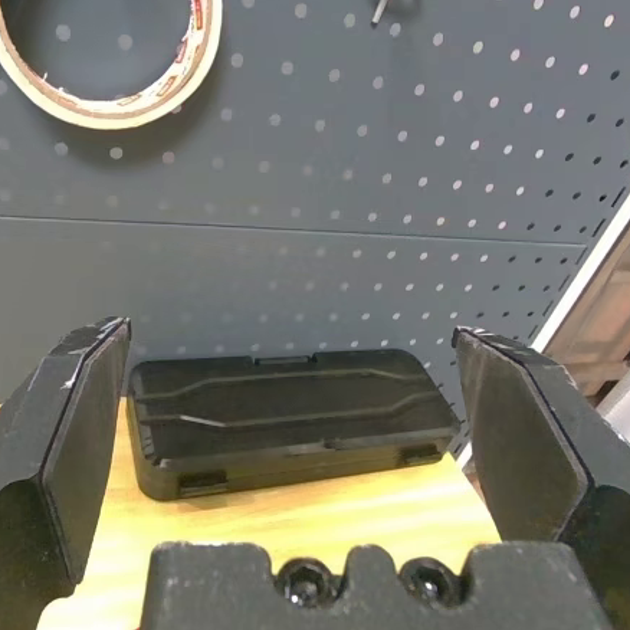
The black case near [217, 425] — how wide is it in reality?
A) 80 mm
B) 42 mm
A
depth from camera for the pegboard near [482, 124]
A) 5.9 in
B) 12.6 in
B
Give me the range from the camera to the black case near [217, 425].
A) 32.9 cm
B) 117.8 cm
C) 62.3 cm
A
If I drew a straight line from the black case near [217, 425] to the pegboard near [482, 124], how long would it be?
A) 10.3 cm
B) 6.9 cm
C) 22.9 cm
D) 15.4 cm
C
